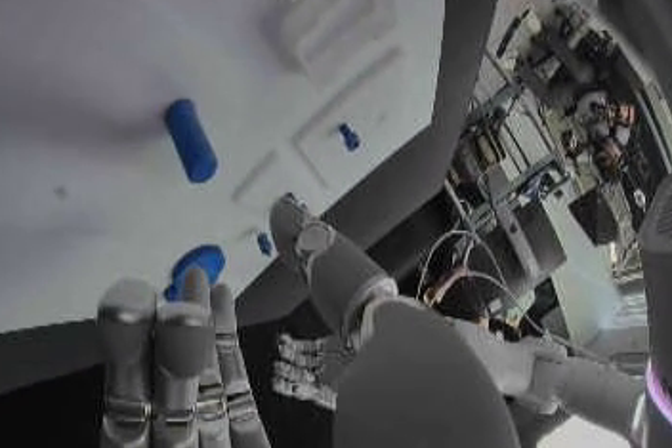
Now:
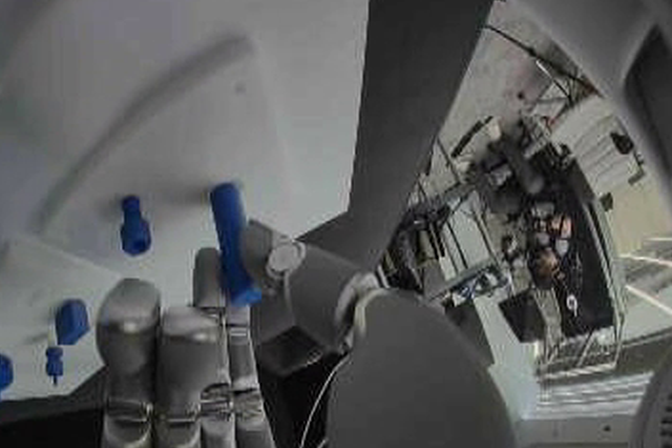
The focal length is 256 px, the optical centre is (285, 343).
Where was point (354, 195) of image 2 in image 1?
[434, 113]
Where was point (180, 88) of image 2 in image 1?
[374, 72]
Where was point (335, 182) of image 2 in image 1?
[425, 107]
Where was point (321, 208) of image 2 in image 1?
[417, 125]
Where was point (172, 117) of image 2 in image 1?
[369, 84]
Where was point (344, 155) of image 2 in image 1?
[430, 91]
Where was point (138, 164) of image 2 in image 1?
[350, 106]
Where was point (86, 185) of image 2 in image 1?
[327, 116]
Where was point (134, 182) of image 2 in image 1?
[346, 115]
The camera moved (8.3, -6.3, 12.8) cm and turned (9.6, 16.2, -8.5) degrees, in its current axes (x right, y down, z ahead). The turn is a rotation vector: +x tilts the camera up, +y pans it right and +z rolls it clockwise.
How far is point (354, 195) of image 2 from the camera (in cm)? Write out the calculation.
Same point in image 1: (434, 113)
Lens distortion: too large to triangulate
Estimated depth ≈ 20.7 cm
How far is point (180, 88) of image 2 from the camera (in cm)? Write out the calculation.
Same point in image 1: (374, 72)
Lens distortion: too large to triangulate
Estimated depth ≈ 7.1 cm
